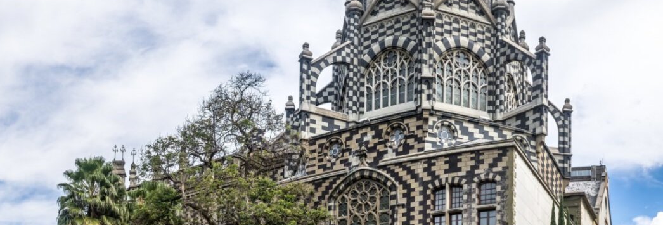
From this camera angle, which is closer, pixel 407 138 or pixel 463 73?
pixel 407 138

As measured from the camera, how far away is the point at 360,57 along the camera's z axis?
60866mm

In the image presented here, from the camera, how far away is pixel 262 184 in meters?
44.8

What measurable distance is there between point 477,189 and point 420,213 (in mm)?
2864

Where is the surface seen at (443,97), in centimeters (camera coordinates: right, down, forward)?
(591, -81, 5739)

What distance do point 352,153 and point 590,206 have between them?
64.0ft

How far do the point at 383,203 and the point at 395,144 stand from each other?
9.41ft

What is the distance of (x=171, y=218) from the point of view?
46.3 meters

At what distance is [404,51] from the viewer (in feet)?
195

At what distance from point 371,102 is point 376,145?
34.0 ft

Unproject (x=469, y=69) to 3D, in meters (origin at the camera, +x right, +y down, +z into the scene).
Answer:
(7.46, -2.34, 58.74)

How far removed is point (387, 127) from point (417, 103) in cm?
542

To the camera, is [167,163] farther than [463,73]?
No

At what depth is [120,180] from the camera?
187 feet

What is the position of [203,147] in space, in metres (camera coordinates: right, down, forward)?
(-5.53, 1.54, 48.11)

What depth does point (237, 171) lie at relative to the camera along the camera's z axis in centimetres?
4609

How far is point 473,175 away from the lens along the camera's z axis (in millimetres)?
45159

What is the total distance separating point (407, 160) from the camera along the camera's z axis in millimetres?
47576

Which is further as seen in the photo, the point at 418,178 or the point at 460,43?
the point at 460,43

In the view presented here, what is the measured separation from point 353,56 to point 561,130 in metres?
12.4

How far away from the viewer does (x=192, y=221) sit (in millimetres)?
52464
